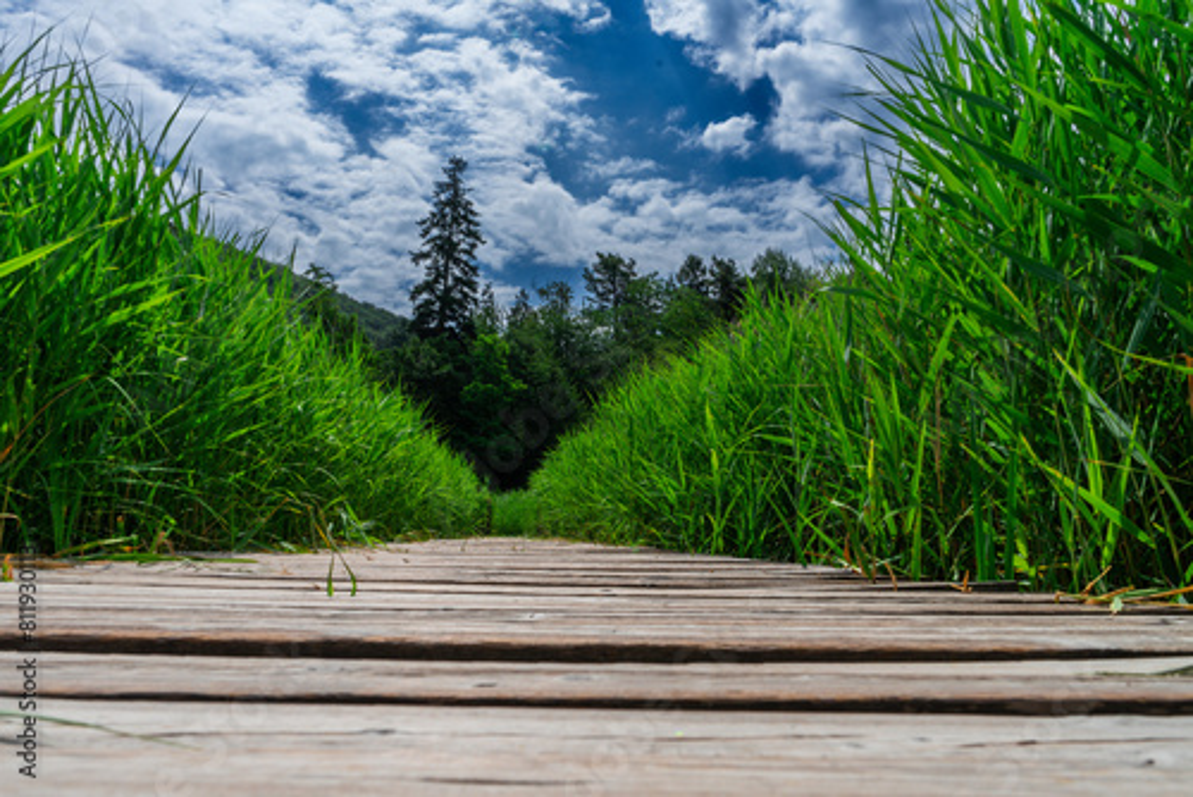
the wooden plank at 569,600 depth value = 93.3 cm.
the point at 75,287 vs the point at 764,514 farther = The point at 764,514.
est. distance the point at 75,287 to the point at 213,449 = 25.4 cm.
